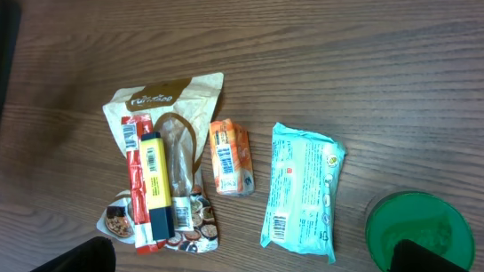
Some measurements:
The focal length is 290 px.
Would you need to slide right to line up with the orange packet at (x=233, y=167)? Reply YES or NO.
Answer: NO.
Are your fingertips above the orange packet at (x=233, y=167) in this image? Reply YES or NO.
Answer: NO.
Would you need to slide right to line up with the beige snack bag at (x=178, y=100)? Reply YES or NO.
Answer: NO.
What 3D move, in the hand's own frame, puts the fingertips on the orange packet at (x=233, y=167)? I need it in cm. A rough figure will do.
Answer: 2 cm to the left, then 6 cm down, then 18 cm forward.
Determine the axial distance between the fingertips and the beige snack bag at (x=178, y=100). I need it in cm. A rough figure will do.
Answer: ~25 cm.
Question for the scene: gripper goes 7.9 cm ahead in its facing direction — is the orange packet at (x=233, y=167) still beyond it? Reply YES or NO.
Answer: YES.
